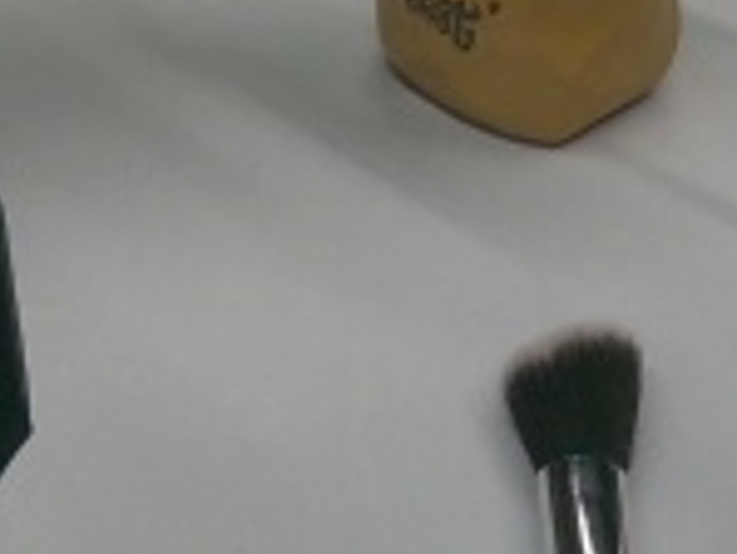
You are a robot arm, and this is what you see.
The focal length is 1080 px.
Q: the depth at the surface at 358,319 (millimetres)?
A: about 235 millimetres
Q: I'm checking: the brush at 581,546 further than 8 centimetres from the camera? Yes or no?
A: yes
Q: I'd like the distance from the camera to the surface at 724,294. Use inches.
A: about 9.2 inches
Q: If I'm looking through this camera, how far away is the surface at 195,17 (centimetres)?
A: about 34.0 centimetres
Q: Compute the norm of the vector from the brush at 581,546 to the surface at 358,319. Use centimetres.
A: about 7.7 centimetres
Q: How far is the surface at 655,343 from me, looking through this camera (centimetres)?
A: about 22.4 centimetres
